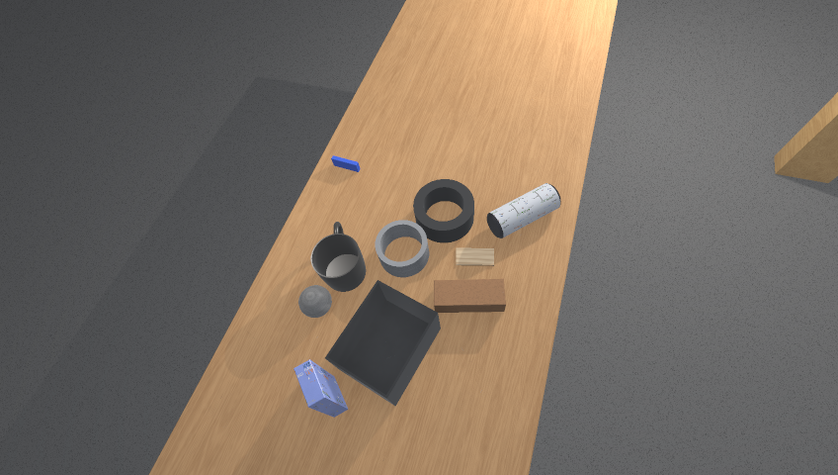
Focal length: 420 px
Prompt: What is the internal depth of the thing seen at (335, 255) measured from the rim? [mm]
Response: 71

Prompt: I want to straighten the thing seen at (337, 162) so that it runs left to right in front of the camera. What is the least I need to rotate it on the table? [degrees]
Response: 22

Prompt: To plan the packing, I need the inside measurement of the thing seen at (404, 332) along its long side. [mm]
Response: 138

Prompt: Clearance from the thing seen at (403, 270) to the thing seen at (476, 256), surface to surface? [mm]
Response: 51

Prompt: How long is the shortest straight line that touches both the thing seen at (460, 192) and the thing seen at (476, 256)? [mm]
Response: 16

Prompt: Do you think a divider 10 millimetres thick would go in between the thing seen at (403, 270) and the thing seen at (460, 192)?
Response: no

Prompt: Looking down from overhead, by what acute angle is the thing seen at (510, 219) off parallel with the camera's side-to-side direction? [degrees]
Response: 28

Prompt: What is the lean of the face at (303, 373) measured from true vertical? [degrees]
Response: 90

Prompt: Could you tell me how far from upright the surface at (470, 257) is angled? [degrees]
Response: 90

